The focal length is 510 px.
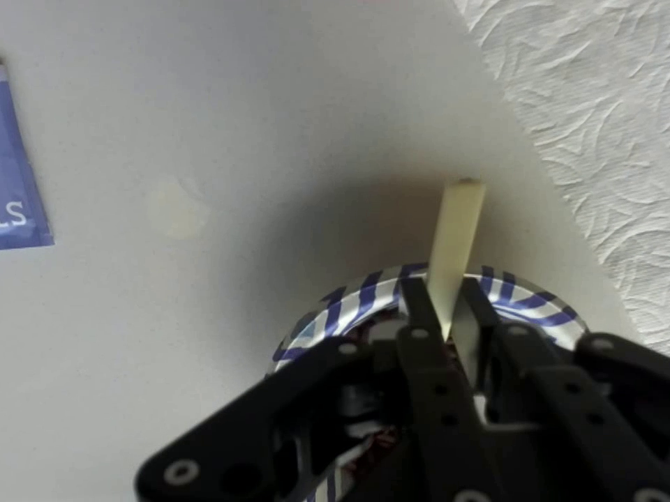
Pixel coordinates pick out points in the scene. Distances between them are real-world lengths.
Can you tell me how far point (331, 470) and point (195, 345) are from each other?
0.15 meters

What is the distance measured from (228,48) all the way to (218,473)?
172mm

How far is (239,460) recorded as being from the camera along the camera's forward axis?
8.7 cm

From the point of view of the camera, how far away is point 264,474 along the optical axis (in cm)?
8.5

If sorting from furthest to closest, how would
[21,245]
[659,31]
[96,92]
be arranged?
[21,245] > [96,92] > [659,31]

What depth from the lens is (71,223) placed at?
9.23 inches

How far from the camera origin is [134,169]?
0.23m

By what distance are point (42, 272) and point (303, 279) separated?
122 millimetres

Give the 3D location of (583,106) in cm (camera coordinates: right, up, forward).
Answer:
(9.9, 5.7, 20.1)

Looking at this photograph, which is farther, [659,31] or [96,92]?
[96,92]

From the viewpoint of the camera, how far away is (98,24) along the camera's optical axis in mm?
209

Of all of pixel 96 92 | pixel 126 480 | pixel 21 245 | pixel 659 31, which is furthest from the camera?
pixel 126 480

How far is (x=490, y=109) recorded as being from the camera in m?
0.20

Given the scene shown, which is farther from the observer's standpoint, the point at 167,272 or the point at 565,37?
the point at 167,272

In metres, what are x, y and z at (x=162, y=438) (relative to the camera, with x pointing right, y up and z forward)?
(-0.088, -0.096, 0.264)

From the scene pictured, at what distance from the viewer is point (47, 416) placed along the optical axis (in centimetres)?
26.5

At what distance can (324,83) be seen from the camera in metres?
0.21

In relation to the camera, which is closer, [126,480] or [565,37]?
[565,37]

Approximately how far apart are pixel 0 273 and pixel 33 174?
0.05 meters

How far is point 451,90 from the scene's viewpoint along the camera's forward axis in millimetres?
204

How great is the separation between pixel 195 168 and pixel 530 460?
179 millimetres

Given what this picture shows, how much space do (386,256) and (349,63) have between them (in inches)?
3.24

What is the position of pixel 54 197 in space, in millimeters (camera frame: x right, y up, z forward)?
(-124, 24, 232)
